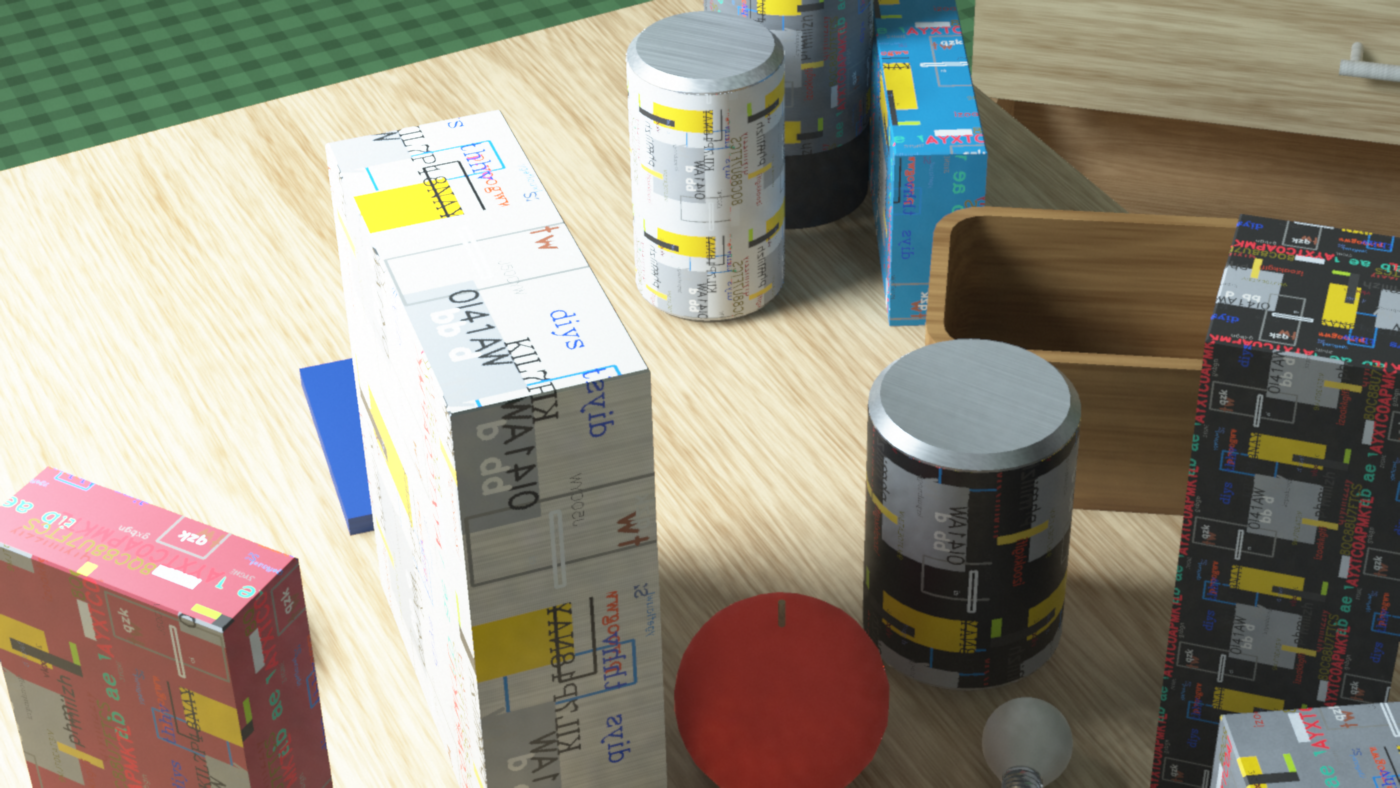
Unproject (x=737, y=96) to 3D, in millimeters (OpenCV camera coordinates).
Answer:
(15, -122, 1036)

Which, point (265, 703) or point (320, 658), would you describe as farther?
point (320, 658)

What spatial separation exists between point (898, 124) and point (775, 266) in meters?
0.086

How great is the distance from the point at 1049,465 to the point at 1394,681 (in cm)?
16.6

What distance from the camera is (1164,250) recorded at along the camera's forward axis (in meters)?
1.039

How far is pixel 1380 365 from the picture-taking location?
745 millimetres

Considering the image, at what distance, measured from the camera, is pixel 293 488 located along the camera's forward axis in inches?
40.13

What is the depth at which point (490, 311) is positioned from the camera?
77.0 cm

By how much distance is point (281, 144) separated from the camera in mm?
1232

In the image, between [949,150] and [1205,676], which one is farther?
[949,150]

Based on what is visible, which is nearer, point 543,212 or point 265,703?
point 265,703

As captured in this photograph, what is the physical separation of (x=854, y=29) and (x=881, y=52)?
0.016 m

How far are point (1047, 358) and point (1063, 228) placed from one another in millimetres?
98

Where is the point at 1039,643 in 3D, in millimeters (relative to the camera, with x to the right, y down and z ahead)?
(123, 90, 912)

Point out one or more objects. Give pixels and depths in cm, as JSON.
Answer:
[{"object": "box", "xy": [503, 460], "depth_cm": 74.6}]

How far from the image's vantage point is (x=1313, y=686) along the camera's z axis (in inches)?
32.38

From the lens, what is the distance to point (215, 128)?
1.246 meters

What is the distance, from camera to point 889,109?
3.528 feet
